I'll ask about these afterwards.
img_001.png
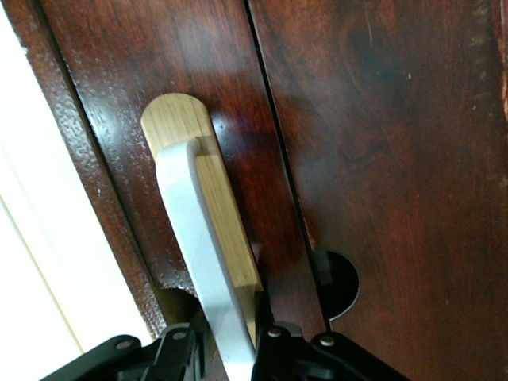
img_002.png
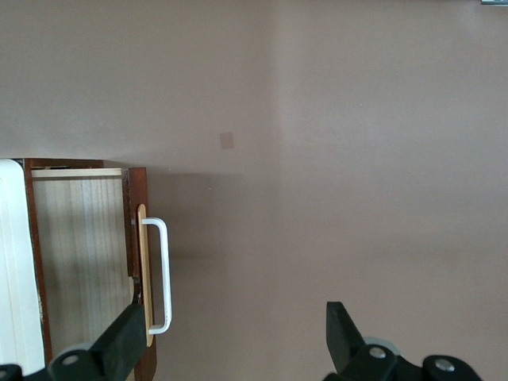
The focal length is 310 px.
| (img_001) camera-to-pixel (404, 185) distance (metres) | 0.143 |
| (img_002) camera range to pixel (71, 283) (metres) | 0.433 |
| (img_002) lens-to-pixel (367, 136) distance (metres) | 0.589 |
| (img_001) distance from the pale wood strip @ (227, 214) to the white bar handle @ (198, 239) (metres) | 0.026 |
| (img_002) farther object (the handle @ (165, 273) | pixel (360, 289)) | pixel (360, 289) |
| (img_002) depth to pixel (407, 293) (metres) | 0.628 |
